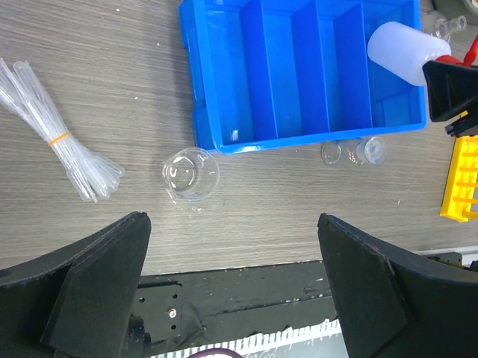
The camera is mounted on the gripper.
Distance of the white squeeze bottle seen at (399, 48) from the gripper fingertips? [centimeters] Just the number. 37.8
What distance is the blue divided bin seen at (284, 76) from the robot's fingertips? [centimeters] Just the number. 33.5
